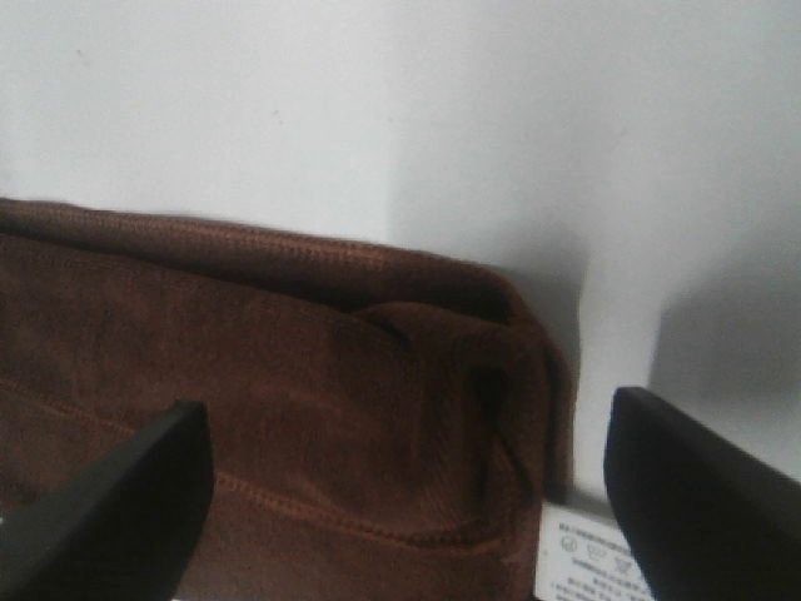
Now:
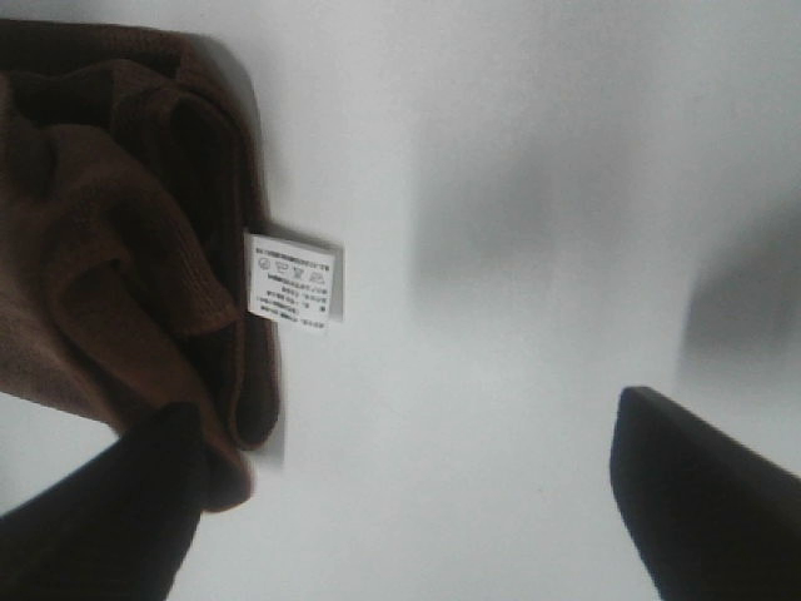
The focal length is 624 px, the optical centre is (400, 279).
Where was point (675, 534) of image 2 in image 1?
on the gripper
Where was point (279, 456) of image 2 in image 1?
out of view
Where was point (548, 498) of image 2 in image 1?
out of view
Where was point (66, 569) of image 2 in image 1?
on the gripper
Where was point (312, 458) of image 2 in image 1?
out of view
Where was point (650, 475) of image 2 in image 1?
on the gripper
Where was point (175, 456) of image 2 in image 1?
on the gripper
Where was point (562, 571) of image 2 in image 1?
out of view
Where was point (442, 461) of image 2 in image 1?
out of view
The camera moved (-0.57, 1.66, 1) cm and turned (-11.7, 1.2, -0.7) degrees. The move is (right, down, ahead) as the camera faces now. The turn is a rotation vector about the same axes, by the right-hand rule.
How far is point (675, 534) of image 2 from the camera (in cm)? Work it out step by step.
In image 1: it moves with the camera, so can't triangulate
Estimated depth ~ 9.7 cm
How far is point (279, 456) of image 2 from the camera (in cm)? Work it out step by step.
In image 1: out of view, so can't triangulate
Estimated depth ~ 22.1 cm
